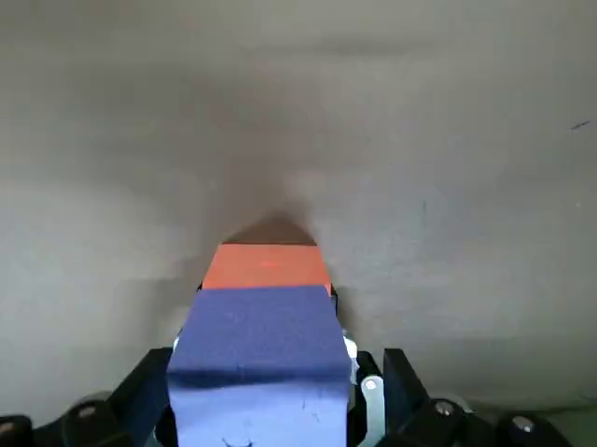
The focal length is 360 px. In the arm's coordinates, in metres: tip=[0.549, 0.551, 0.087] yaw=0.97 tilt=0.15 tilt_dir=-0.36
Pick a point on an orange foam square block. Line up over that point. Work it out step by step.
Orange foam square block: at (265, 264)
Where the gripper would land: (279, 351)
Offset right in the image: about -0.007 m
Offset up in the image: about 0.023 m
Image right, in the arm's axes = (cos(yaw), sin(yaw)) = (cos(0.97), sin(0.97)) = (0.565, 0.825)
Image up, in the arm's axes = (-sin(yaw), cos(yaw)) = (-0.825, 0.565)
Move = offset right * image right + offset up * image up = -0.007 * (0.565, 0.825) + 0.023 * (-0.825, 0.565) = (-0.023, 0.007) m
New position = tip + move = (0.549, 0.551) + (-0.023, 0.007) = (0.526, 0.558) m
Length of the move = sqrt((-0.023)^2 + 0.007^2) = 0.024 m
Already lined up (within 0.02 m)? 0.024 >= 0.02, so no
